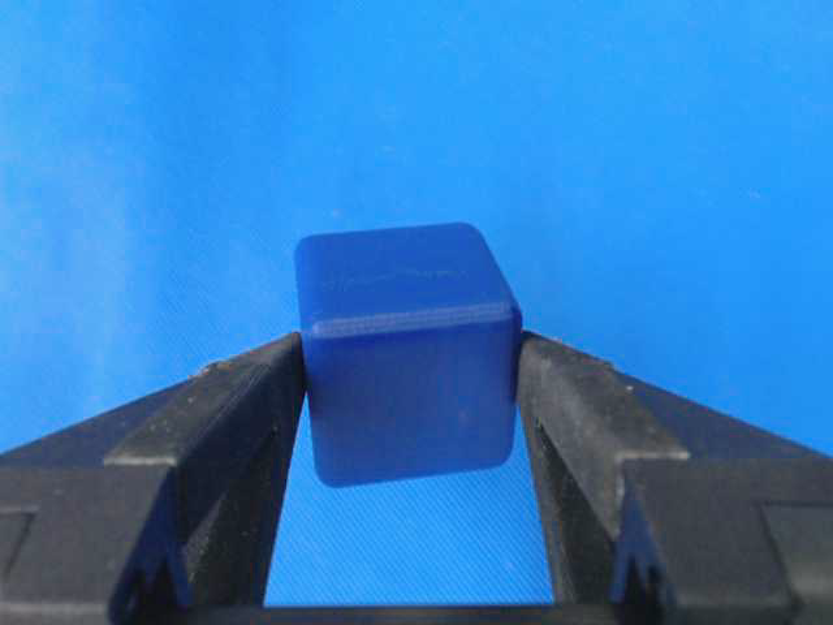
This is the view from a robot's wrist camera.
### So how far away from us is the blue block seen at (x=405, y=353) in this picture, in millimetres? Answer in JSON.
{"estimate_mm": 127}

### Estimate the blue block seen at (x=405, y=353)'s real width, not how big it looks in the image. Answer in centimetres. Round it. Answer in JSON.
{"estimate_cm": 3}

